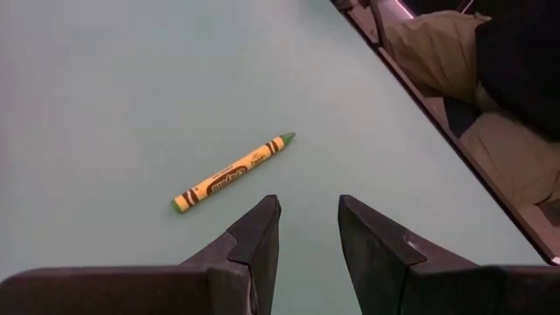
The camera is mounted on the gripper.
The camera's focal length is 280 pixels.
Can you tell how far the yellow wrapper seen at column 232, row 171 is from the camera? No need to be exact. roughly 18 centimeters
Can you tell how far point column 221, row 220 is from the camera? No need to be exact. roughly 17 centimeters
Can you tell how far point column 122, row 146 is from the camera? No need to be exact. roughly 18 centimeters
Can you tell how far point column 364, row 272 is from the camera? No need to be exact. roughly 8 centimeters
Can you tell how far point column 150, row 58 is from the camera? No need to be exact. roughly 22 centimeters
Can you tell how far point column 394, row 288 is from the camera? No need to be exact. roughly 6 centimeters
